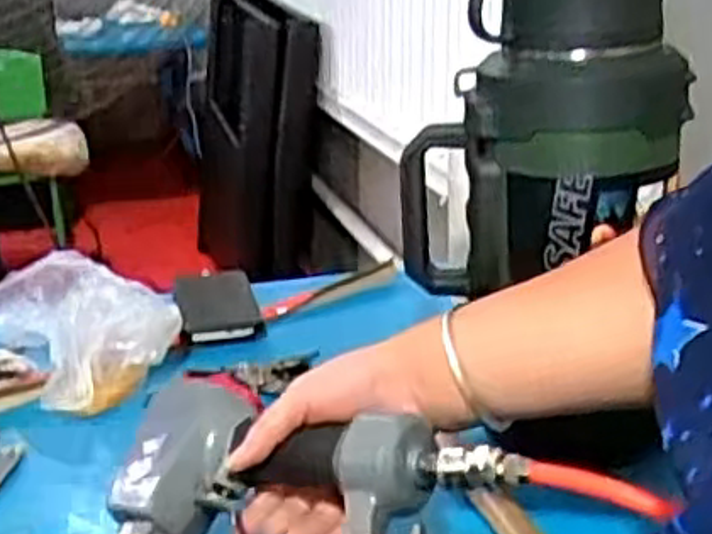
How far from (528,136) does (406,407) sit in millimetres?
219

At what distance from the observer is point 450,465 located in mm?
524

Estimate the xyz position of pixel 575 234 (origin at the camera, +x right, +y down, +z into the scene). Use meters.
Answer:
(0.147, -0.022, 0.686)

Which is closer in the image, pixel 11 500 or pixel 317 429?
pixel 317 429

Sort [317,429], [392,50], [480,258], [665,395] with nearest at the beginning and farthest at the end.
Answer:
[665,395] → [317,429] → [480,258] → [392,50]

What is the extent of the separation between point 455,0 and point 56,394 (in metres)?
0.925

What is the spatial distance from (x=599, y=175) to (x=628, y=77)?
6.6 centimetres

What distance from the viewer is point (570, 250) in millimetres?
692

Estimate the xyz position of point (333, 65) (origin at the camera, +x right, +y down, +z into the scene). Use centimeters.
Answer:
(-4.9, -43.0, 215.0)

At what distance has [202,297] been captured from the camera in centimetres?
104.3

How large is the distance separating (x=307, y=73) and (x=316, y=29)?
0.362ft

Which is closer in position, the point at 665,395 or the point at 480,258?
the point at 665,395

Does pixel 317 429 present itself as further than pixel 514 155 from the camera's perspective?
No

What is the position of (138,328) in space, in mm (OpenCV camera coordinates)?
(-184, 52, 846)

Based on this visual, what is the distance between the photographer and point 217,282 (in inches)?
42.14

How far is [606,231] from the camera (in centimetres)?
68.2

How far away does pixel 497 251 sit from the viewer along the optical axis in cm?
72.6

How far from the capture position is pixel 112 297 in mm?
893

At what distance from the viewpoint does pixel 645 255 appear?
0.498 meters

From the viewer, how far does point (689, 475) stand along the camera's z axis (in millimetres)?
369

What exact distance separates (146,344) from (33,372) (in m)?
0.122

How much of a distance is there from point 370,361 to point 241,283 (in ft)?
1.699

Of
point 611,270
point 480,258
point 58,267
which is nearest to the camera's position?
point 611,270
